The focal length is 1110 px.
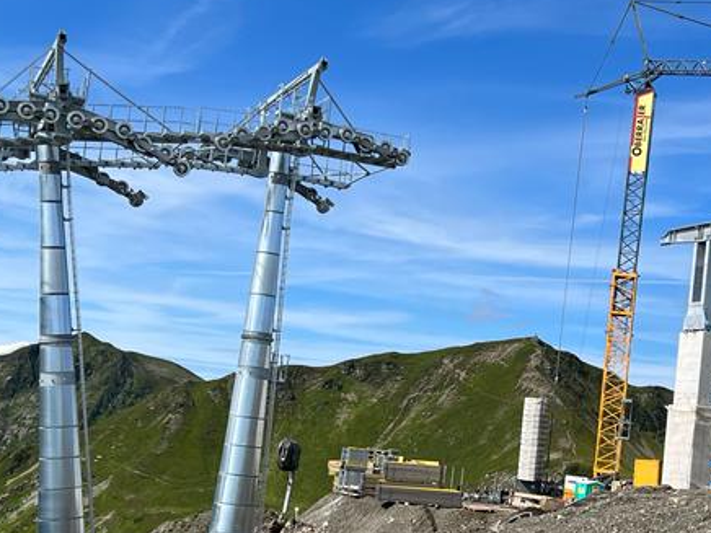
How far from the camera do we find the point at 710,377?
42683 millimetres

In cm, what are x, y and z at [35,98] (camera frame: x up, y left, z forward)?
(509, 971, 3492)

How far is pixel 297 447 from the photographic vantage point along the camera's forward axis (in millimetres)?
45362

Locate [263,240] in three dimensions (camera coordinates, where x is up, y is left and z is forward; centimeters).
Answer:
(80, 288, 3567)

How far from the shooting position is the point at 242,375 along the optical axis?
116ft

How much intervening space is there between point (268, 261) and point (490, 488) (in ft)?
73.0

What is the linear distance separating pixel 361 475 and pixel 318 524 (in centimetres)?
273

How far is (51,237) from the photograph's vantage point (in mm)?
34210

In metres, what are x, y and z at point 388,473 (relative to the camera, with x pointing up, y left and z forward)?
(-9.13, -1.51, 48.58)

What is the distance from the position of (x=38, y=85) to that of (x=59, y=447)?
11151 mm

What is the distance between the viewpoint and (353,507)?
1779 inches

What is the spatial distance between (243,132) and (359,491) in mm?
17909

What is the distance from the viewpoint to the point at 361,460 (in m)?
48.5

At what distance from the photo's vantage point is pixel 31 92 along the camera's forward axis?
35.1 meters

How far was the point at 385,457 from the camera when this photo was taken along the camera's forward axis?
50.0 metres

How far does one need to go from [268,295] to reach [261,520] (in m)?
7.21

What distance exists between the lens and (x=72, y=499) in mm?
33229

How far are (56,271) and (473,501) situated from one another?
65.2ft
